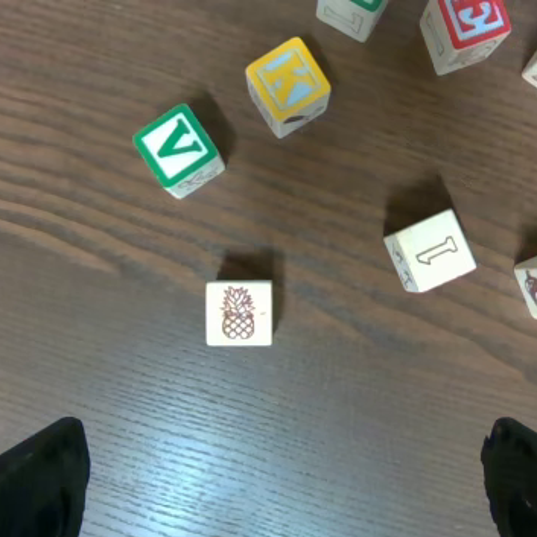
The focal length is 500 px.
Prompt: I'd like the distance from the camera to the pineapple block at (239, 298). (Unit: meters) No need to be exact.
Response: 0.23 m

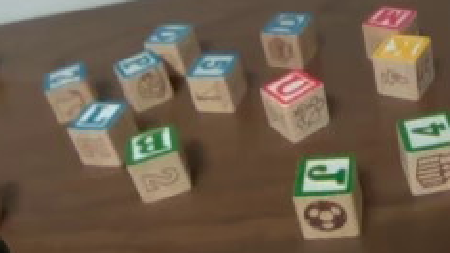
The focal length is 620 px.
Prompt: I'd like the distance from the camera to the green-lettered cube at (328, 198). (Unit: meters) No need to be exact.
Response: 0.31 m

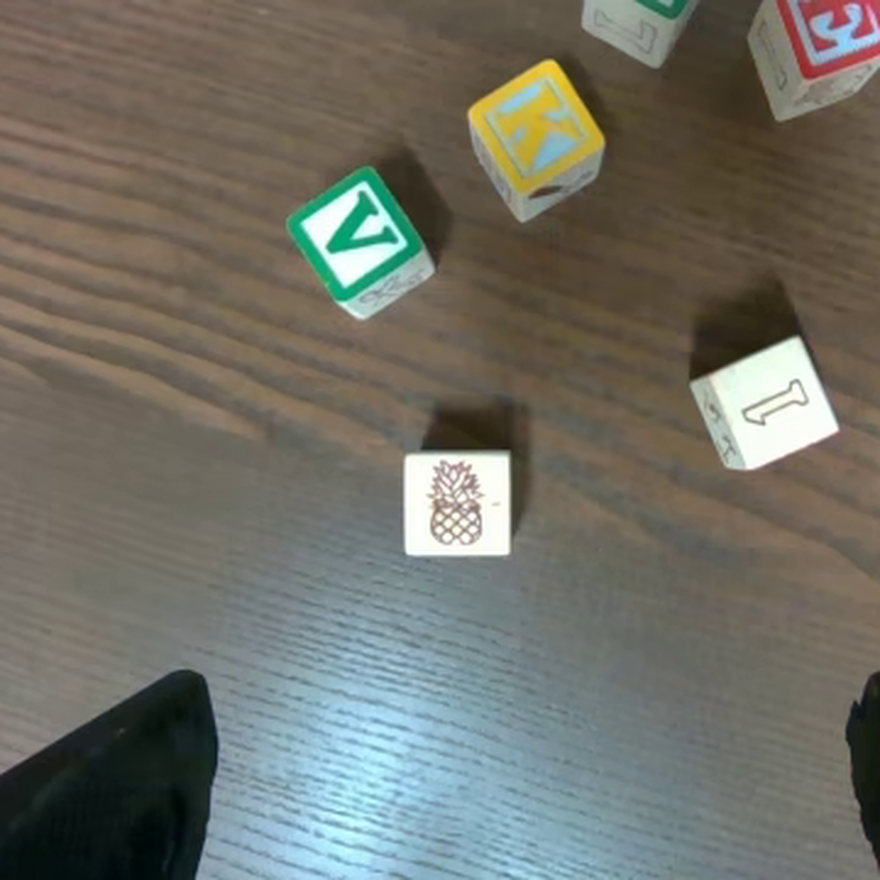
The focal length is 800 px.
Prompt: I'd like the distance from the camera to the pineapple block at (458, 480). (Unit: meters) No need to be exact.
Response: 0.23 m

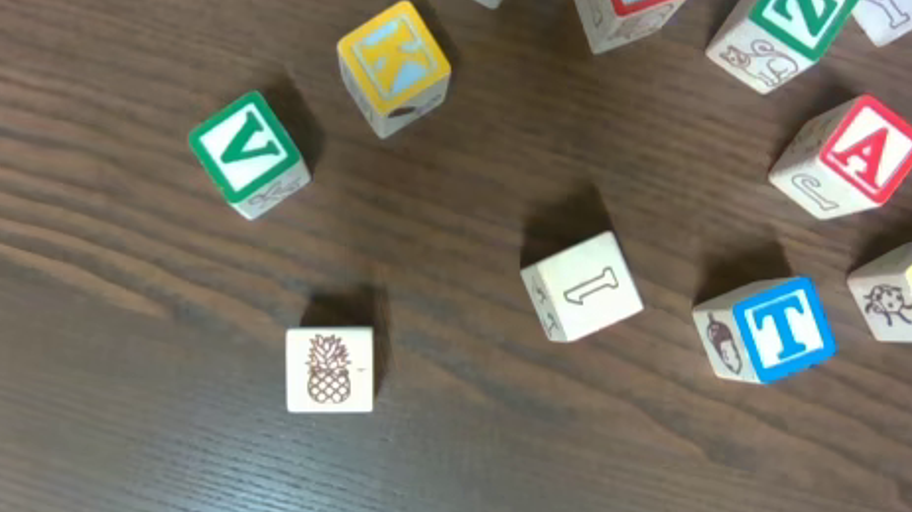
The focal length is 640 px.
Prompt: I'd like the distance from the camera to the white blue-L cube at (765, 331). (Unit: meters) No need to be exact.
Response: 0.22 m

